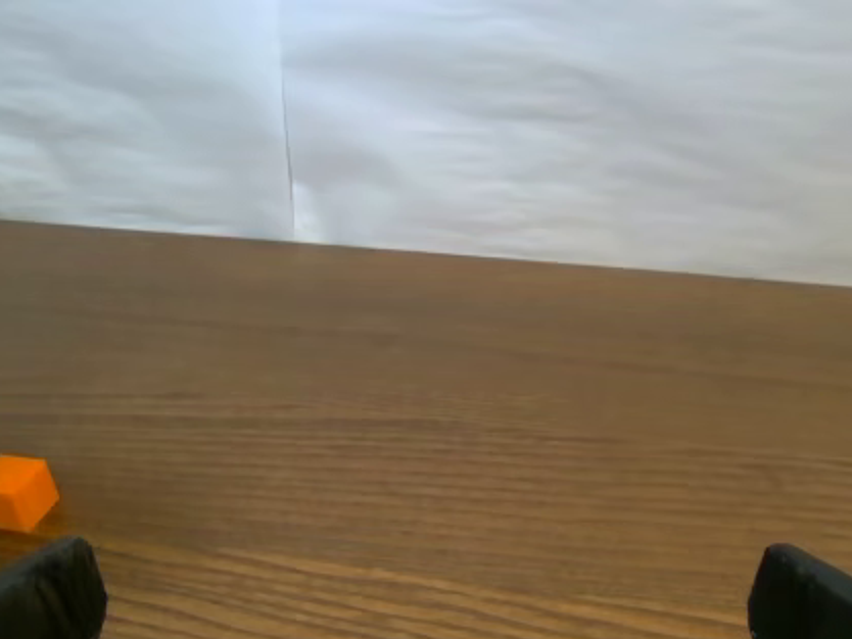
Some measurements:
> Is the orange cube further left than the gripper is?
yes
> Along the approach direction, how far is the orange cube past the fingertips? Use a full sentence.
Along where the gripper points, the separation between its tips and the orange cube is 18.1 cm.
